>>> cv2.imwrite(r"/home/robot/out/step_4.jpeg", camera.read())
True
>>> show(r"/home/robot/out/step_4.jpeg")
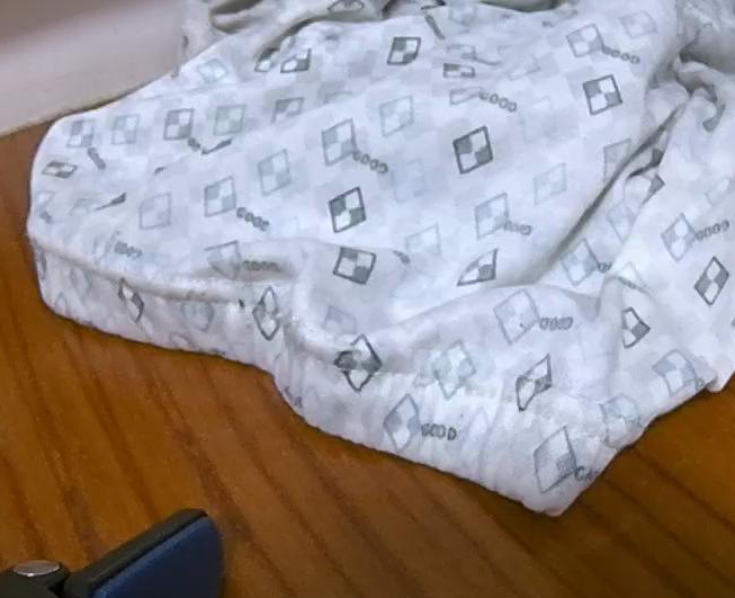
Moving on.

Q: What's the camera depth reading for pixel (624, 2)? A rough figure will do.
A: 213 mm
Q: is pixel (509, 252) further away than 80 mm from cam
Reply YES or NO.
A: YES
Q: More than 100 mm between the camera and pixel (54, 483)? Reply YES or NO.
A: YES
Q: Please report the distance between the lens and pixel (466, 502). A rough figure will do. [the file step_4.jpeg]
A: 167 mm
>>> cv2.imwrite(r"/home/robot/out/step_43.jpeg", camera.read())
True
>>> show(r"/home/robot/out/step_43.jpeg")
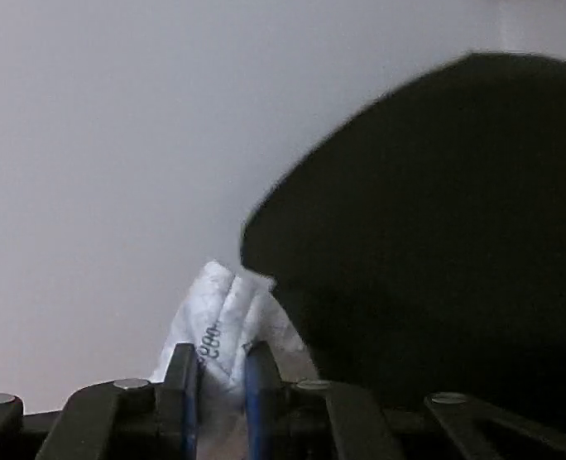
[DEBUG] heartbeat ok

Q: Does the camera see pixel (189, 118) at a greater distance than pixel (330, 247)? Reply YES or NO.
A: YES
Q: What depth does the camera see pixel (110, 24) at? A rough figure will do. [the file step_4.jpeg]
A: 358 mm
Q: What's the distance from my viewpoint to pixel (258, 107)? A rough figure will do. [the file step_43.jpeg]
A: 398 mm
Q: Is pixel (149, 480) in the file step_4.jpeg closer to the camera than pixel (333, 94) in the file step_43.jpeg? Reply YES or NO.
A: YES
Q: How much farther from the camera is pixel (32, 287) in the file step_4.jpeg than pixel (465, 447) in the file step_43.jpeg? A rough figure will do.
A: 176 mm
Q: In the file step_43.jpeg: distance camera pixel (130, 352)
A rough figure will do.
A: 392 mm
